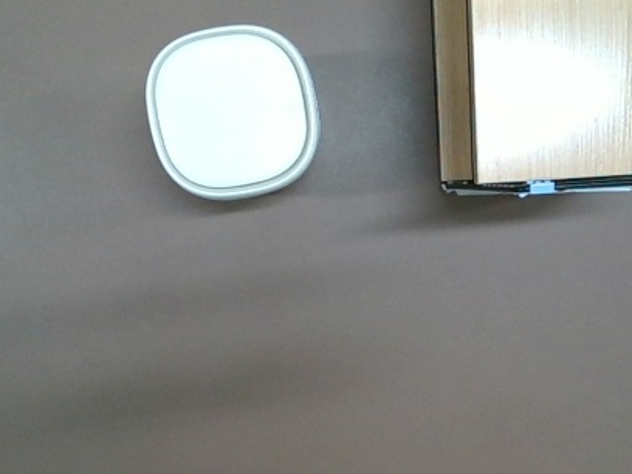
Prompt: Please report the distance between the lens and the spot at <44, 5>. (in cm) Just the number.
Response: 61.1

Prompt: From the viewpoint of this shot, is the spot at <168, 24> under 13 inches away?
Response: No.

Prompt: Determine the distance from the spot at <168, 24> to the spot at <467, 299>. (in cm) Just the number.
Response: 41.0

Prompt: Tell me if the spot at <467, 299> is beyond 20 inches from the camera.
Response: Yes.

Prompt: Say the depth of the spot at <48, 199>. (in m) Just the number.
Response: 0.628

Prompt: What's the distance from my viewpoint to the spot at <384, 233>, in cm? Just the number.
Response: 62.3

